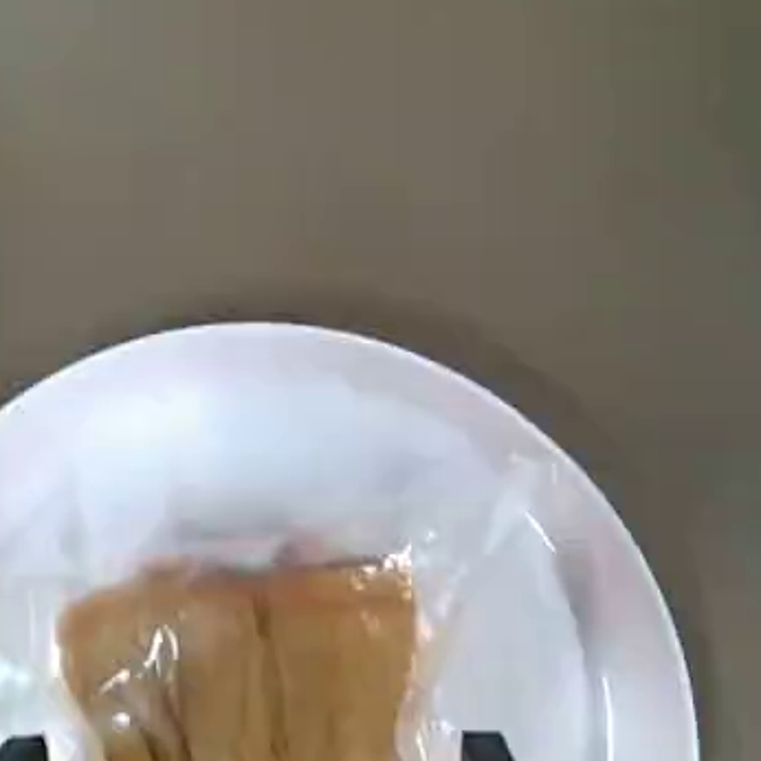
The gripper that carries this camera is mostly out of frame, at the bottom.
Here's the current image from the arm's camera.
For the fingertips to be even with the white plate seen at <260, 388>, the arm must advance 4.4 centimeters.
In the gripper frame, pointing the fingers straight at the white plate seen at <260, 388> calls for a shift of 0.2 centimeters left and 6.4 centimeters up.
